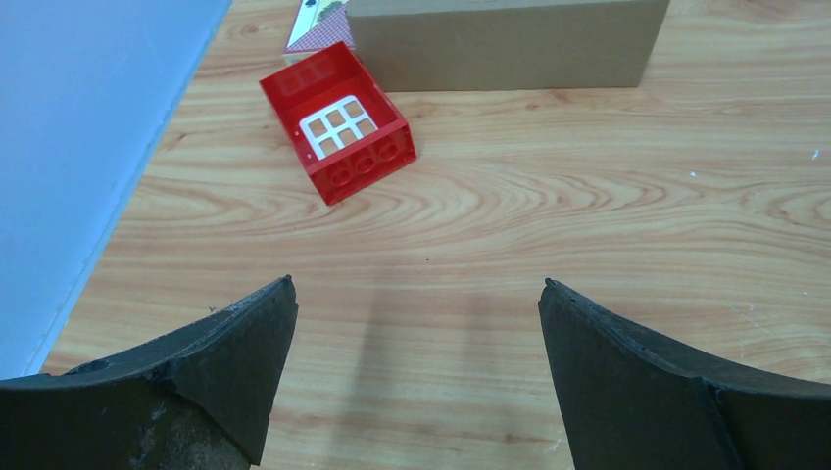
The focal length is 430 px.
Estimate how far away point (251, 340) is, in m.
0.107
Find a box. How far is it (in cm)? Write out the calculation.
Pixel: (448, 44)
Edge pixels: (355, 46), (653, 46)
Size in the image = 653 - 355 = 298 px
Real size: about 17.9 cm
Depth = focal length * real size / size in the image = 430 * 17.9 / 298 = 25.8 cm
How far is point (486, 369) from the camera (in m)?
0.201
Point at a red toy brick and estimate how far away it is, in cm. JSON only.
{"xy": [344, 122], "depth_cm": 28.9}
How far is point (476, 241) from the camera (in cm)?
23.5
